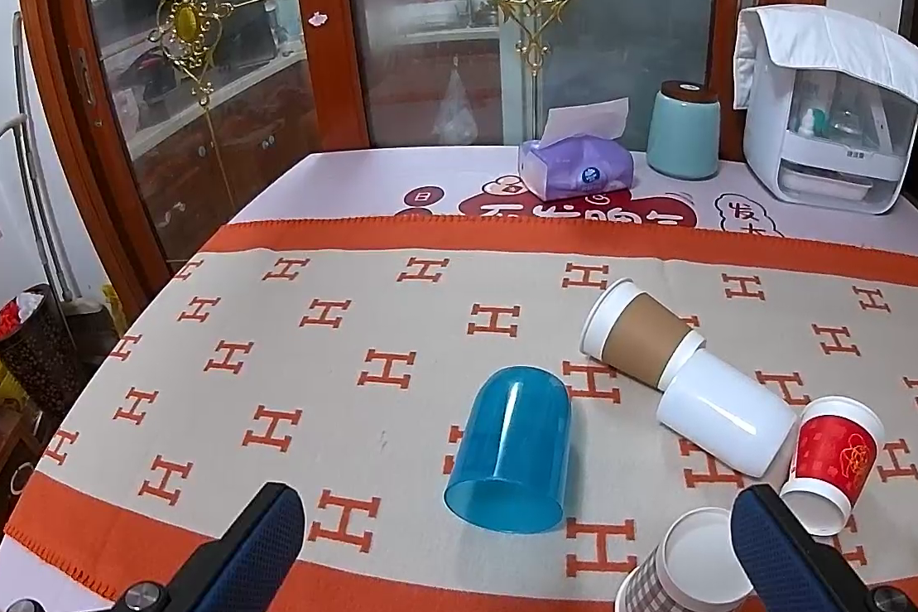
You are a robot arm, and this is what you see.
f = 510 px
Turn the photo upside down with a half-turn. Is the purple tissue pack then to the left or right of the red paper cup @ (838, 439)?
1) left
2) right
2)
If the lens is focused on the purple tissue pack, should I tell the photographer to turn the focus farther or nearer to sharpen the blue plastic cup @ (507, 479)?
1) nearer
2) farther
1)
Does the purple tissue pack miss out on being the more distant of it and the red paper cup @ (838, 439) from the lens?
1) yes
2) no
2)
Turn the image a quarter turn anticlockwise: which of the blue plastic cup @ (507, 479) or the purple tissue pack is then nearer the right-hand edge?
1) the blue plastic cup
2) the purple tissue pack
1)
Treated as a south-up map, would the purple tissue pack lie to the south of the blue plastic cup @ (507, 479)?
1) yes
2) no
1)
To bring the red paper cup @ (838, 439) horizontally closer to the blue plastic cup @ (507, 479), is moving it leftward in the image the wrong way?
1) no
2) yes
1)
